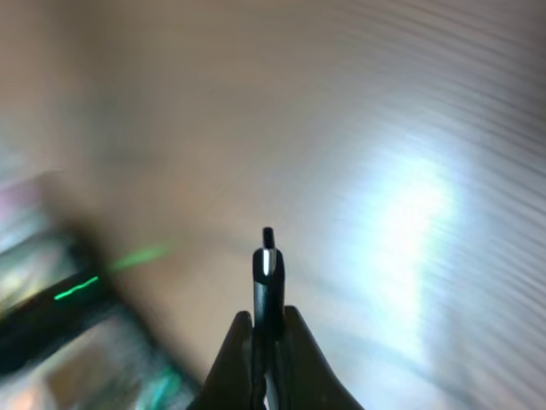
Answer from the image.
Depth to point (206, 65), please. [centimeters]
21.0
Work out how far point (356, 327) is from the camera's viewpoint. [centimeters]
20.1
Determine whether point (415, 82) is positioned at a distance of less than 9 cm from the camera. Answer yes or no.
no
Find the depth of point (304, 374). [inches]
2.5
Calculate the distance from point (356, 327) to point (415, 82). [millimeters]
127
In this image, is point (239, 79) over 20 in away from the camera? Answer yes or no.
no
